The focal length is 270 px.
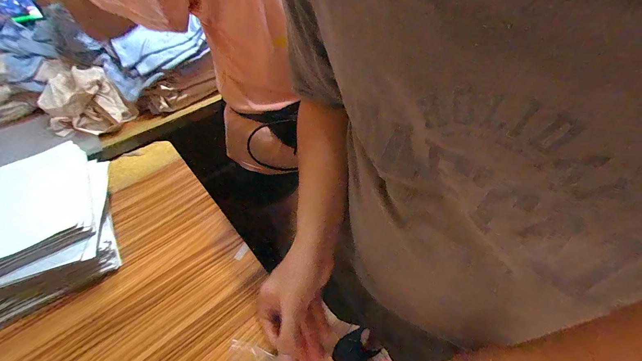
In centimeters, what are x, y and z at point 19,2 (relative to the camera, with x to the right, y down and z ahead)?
(-81.6, -48.3, 74.2)

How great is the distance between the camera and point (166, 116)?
691mm

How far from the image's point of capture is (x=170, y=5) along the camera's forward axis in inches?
16.67

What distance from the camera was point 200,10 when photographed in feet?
1.464

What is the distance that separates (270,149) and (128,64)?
384mm

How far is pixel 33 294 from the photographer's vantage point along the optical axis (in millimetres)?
378

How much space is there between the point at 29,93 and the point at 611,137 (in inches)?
38.63

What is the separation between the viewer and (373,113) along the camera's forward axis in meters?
0.232

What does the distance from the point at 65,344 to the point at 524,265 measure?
541 mm

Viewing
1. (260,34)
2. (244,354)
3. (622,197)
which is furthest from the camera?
(260,34)

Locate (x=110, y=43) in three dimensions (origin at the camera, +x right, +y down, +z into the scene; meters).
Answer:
(-0.467, -0.303, 0.608)

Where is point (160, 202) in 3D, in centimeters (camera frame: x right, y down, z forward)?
(-30.5, 4.2, 52.1)

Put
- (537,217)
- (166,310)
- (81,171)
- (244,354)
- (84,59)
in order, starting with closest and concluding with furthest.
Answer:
(537,217) → (244,354) → (166,310) → (81,171) → (84,59)

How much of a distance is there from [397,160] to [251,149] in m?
0.445

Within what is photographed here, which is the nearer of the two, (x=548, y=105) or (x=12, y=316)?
(x=548, y=105)

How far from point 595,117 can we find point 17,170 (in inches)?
28.00

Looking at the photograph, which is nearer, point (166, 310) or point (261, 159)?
point (166, 310)

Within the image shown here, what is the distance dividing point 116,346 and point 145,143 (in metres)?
0.445

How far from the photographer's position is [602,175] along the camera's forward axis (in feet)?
0.459

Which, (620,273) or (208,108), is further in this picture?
(208,108)

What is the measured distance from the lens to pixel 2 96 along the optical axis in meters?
0.627

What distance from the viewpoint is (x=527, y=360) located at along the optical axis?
0.799 feet

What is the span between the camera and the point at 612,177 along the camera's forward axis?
0.451 ft
